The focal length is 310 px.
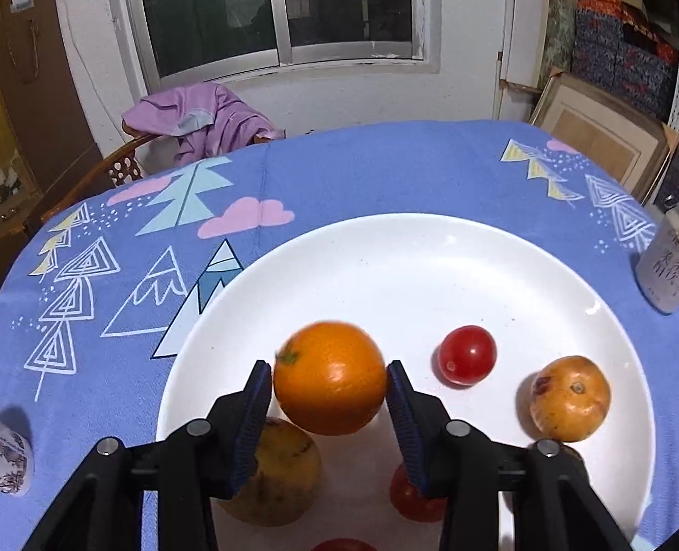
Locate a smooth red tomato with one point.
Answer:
[416, 496]

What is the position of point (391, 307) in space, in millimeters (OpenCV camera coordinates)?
(31, 19, 187)

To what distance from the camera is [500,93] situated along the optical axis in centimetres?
107.7

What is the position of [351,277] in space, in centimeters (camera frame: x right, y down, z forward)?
(0.7, 0.1, 19.5)

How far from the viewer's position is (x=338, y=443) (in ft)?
0.440

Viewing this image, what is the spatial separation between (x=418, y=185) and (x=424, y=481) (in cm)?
27.5

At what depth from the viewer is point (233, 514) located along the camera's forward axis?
3.45 inches

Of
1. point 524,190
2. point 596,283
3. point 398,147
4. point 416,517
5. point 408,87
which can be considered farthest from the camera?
point 408,87

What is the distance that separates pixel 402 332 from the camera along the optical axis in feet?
0.577

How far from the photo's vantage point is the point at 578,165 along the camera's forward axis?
33.4 cm

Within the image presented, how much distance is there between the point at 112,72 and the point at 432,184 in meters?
1.218

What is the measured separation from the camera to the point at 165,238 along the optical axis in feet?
0.849

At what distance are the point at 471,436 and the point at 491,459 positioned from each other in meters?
0.010

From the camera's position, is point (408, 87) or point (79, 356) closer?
point (79, 356)

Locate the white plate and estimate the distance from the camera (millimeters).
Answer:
(409, 262), 200 millimeters

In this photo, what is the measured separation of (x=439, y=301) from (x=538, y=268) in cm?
7.4

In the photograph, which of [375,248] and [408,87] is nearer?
[375,248]

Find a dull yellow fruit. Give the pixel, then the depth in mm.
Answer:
(281,481), 91 mm

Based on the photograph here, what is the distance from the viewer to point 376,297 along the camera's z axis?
191 millimetres

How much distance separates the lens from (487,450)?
64 mm
